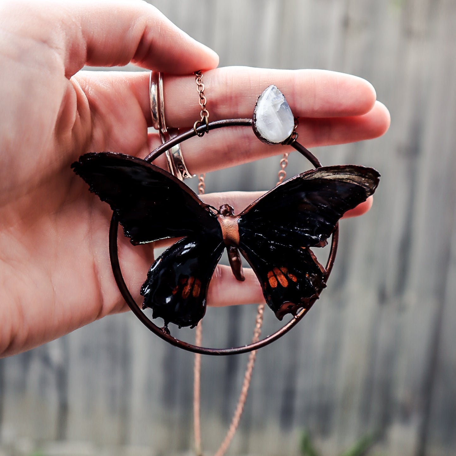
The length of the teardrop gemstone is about 1.8 centimeters.
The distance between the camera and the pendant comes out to 18.9 centimeters.
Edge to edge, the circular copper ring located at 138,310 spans 7.0 centimeters.
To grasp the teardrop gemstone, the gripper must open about 1.2 centimeters.
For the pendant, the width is 8.1 centimeters.
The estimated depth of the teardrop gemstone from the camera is 18.4 centimeters.
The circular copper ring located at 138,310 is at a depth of 19.4 centimeters.
